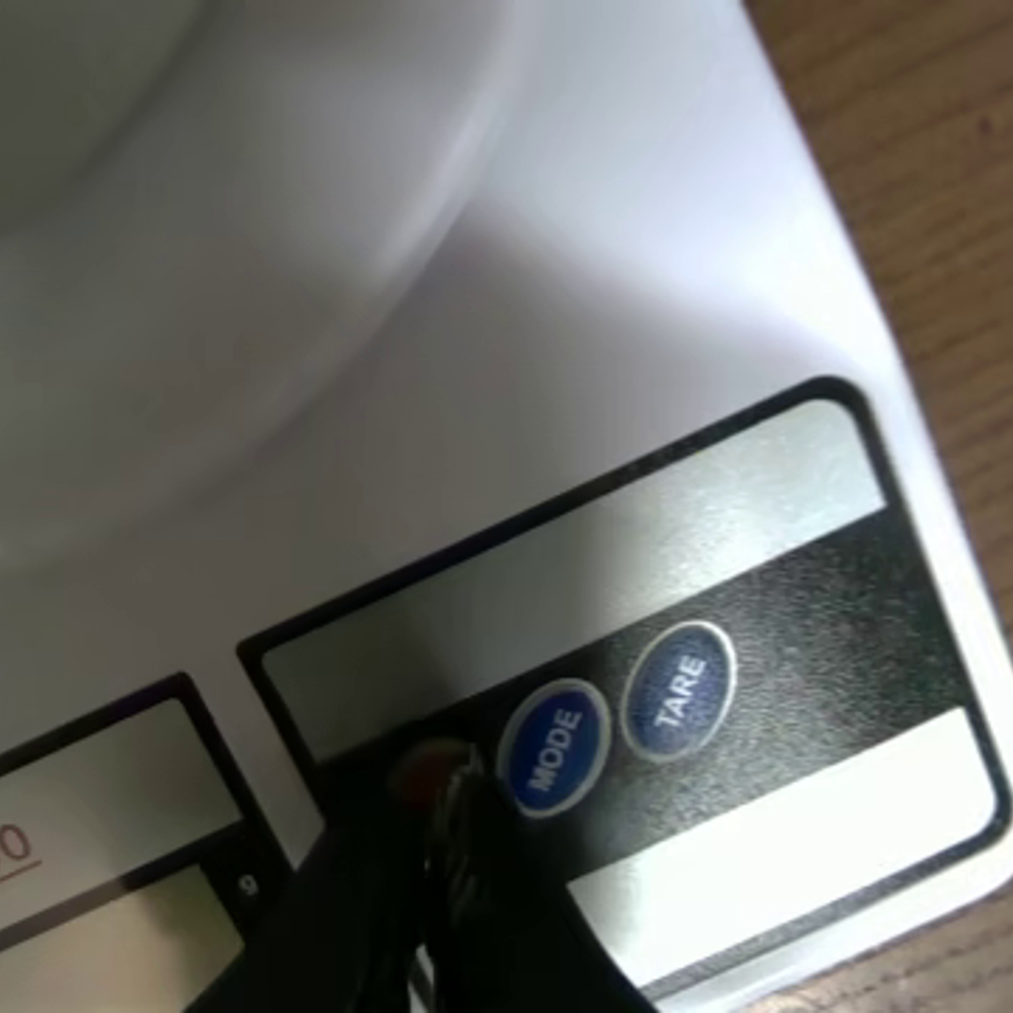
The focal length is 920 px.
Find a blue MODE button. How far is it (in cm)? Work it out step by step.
Pixel: (558, 730)
Endpoints: (517, 709), (593, 784)
Span in the image = sqrt((593 - 517)^2 + (784 - 709)^2) = 107 px
True span ≈ 1.2 cm
Distance from the camera = focal length * true span / span in the image = 920 * 1.2 / 107 = 10.3 cm
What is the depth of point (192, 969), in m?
0.098
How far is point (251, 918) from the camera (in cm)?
9.8
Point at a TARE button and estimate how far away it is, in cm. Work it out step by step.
Pixel: (685, 676)
Endpoints: (646, 758), (713, 625)
Span in the image = sqrt((713 - 646)^2 + (758 - 625)^2) = 149 px
True span ≈ 1.6 cm
Distance from the camera = focal length * true span / span in the image = 920 * 1.6 / 149 = 9.9 cm
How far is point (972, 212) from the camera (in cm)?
11.3
